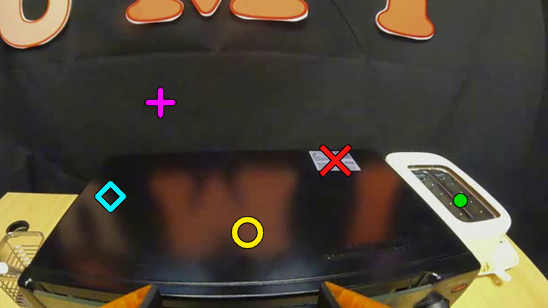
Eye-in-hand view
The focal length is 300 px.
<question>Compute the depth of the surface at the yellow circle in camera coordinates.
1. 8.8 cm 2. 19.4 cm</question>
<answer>2. 19.4 cm</answer>
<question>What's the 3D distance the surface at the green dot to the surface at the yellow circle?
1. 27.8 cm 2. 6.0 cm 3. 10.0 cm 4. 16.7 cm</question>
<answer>1. 27.8 cm</answer>
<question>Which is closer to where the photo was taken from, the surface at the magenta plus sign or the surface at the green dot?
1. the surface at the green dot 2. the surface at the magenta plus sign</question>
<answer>1. the surface at the green dot</answer>
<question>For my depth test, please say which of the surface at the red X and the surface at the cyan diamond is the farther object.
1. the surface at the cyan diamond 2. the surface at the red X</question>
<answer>2. the surface at the red X</answer>
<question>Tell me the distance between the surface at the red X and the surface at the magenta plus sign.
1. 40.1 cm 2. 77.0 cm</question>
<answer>1. 40.1 cm</answer>
